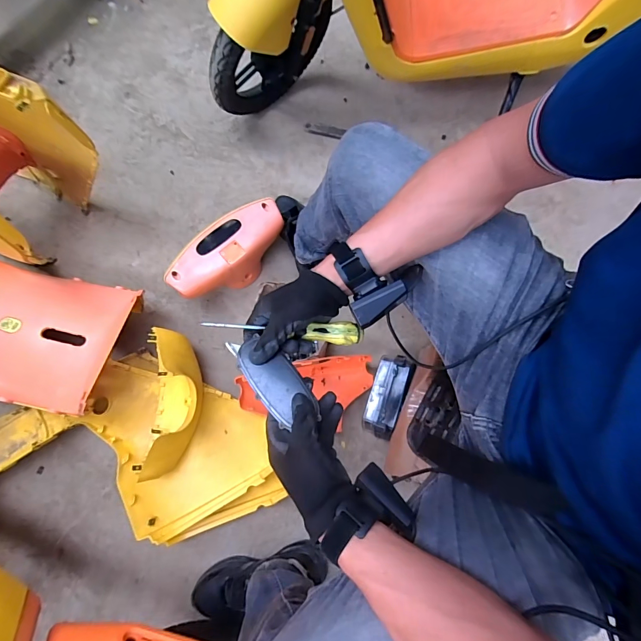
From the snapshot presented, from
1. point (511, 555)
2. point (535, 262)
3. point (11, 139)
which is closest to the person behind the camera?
point (511, 555)

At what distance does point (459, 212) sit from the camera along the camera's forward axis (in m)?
0.365

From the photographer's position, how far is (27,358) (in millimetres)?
742

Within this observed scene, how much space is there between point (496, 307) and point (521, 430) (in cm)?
13.5

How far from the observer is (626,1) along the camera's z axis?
708 millimetres

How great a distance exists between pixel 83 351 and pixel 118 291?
154 millimetres

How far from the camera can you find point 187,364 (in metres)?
0.745

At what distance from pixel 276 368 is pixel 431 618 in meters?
0.268

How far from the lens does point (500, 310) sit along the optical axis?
0.396 m

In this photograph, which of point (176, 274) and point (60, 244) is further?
point (60, 244)

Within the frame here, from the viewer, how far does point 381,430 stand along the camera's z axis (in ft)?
2.472

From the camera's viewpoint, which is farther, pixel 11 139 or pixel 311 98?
pixel 311 98

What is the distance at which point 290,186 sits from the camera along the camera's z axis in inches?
40.91

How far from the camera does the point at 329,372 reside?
825mm

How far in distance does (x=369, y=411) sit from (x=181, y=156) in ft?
3.103

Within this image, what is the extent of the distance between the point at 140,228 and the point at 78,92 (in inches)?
24.66

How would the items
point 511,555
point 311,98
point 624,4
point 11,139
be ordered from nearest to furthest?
point 511,555, point 624,4, point 11,139, point 311,98

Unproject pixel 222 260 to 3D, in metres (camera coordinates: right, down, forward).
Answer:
(-0.223, -0.137, 0.786)

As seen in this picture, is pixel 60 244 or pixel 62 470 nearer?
pixel 62 470

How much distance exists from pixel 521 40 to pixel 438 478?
971mm

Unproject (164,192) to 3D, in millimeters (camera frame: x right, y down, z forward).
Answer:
(-468, -386, 1040)

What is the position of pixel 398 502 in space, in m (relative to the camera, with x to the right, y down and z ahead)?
(0.083, 0.194, 0.369)

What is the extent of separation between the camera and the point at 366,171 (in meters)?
0.437
